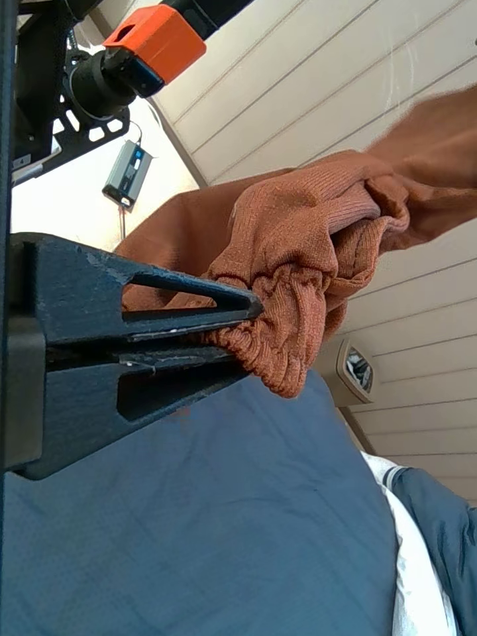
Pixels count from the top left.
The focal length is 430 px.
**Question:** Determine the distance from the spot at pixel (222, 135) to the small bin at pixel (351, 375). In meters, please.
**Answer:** 0.91 meters

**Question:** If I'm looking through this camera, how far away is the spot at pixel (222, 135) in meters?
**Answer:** 1.45 meters

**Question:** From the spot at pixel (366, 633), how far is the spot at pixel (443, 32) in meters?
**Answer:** 1.25 meters

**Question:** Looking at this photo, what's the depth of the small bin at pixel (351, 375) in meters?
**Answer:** 1.23 meters

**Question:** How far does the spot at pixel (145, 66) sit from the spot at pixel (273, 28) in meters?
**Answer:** 0.77 meters

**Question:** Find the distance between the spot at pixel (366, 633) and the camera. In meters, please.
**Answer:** 0.72 meters

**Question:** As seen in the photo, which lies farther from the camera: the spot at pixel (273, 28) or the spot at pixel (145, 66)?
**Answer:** The spot at pixel (273, 28)

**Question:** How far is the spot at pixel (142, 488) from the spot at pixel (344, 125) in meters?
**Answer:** 1.10 meters

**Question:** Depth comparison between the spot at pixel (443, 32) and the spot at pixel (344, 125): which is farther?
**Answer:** The spot at pixel (344, 125)

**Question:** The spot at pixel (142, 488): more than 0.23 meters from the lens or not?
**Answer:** Yes

